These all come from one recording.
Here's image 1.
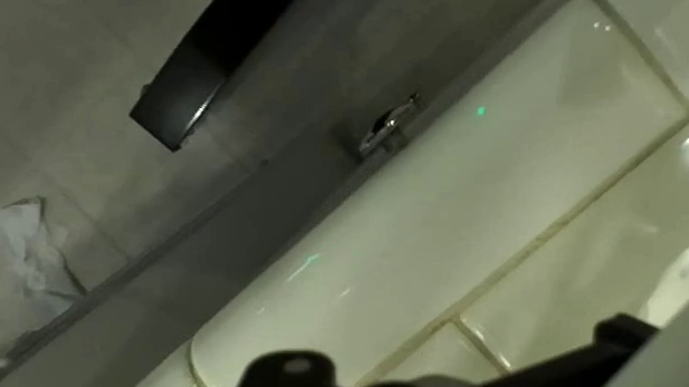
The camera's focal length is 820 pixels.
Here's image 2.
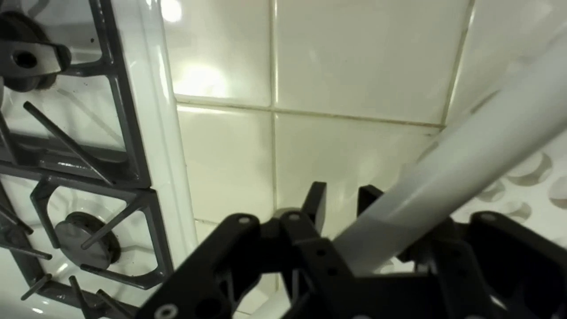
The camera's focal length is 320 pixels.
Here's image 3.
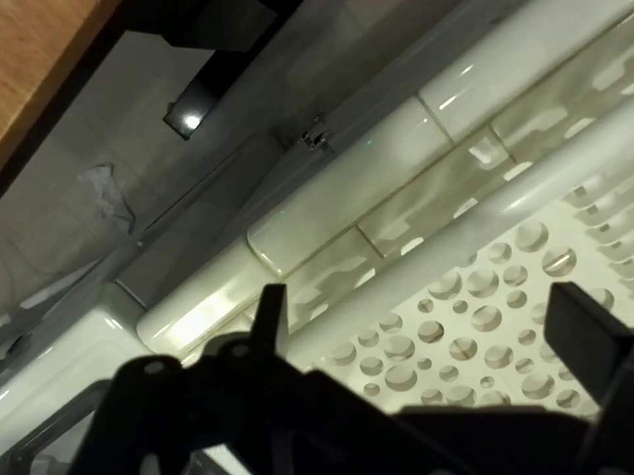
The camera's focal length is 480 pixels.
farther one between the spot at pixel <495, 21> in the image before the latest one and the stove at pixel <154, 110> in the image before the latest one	The stove at pixel <154, 110> in the image before the latest one
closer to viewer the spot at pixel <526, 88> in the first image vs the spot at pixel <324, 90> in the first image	The spot at pixel <526, 88> in the first image
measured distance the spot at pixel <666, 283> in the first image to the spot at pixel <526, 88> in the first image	0.068 m
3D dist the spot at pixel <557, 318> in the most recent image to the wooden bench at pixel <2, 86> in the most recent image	0.405 m
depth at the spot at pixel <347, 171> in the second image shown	0.232 m
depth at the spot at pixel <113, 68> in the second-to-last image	0.255 m
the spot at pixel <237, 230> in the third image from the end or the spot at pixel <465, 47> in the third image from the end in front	The spot at pixel <237, 230> in the third image from the end
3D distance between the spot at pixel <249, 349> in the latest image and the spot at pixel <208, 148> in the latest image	1.282 m
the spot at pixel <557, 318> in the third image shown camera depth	0.151 m
